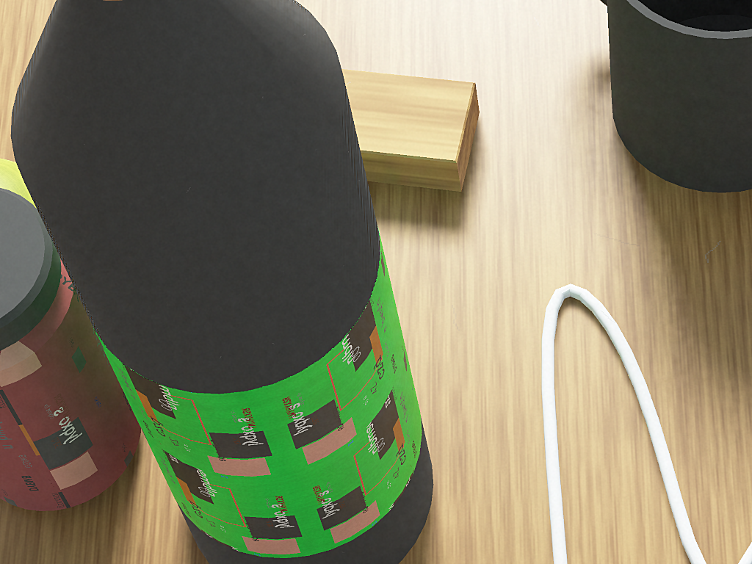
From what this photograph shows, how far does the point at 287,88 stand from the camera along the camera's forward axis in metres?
0.53

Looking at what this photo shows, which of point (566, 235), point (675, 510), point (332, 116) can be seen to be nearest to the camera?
point (332, 116)

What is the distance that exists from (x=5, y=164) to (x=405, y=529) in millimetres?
199

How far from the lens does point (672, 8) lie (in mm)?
823

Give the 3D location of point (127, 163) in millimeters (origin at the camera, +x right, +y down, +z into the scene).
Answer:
(-61, -29, 521)

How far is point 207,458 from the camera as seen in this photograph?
63.9 centimetres

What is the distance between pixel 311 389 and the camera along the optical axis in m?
0.61

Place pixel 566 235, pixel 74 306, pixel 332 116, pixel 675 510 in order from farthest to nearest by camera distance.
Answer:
pixel 566 235 > pixel 675 510 > pixel 74 306 > pixel 332 116

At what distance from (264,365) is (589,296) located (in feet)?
0.70

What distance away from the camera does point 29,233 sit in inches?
26.38

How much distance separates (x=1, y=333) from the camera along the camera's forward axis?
25.90 inches

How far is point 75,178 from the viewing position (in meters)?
0.53

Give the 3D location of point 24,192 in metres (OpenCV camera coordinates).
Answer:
(-0.126, -0.032, 0.766)

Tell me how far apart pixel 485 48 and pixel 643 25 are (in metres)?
0.12

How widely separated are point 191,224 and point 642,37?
0.845 ft

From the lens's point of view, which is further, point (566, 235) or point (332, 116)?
point (566, 235)

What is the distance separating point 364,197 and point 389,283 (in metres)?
0.06

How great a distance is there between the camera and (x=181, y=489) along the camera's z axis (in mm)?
679

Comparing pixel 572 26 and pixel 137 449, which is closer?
pixel 137 449

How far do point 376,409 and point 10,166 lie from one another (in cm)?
20.0

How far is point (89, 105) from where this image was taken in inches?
20.34

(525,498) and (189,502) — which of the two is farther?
(525,498)

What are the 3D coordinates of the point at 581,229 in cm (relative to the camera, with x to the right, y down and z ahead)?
(7.6, -1.9, 79.4)
